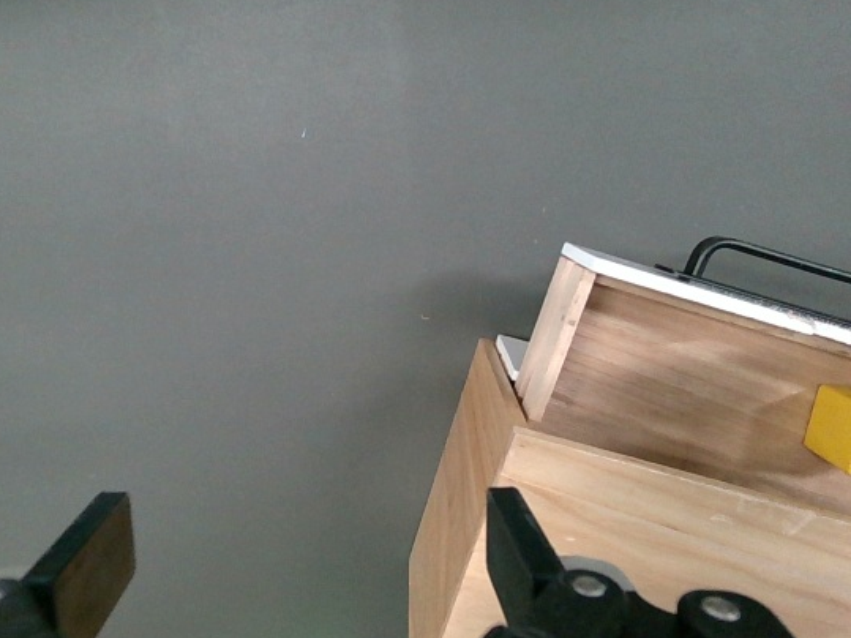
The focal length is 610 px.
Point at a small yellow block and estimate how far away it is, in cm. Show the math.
Location: (828, 435)
Endpoints: (827, 386), (827, 460)
Span in pixels = 460 - 386 = 74 px
Physical span ~ 5.2 cm
Distance from the camera = focal length * physical span / span in pixels = 610 * 5.2 / 74 = 42.9 cm
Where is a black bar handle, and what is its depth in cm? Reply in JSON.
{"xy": [709, 245], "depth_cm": 40.6}
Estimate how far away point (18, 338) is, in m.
0.640
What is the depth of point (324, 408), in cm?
62.2
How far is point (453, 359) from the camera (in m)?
0.596
